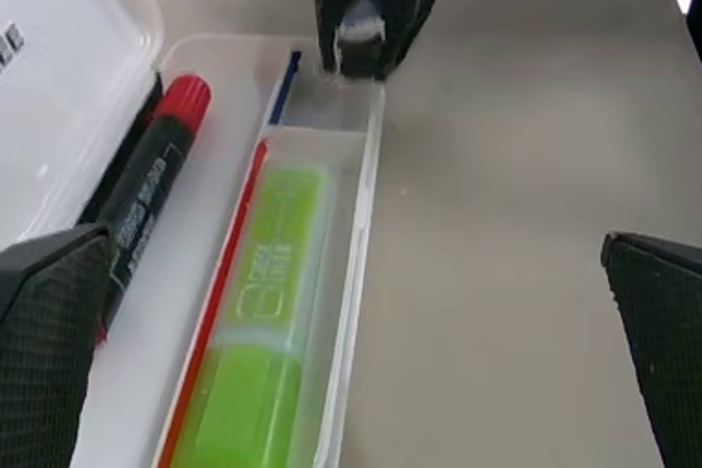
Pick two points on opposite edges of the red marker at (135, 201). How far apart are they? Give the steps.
Real size ≈ 1.6 cm
Edges: (112, 191), (159, 212)
Size in the image = √((159 - 112)² + (212 - 191)²) = 51 px
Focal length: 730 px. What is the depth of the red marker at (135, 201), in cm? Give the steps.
Depth = focal length · real size / size in the image = 730 · 1.6 / 51 = 22.9 cm
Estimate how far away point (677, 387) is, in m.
0.084
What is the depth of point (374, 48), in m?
0.237
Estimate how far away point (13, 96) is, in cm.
22.1
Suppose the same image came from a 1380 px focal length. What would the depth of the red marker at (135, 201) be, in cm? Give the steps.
Depth = focal length · real size / size in the image = 1380 · 1.6 / 51 = 43.3 cm
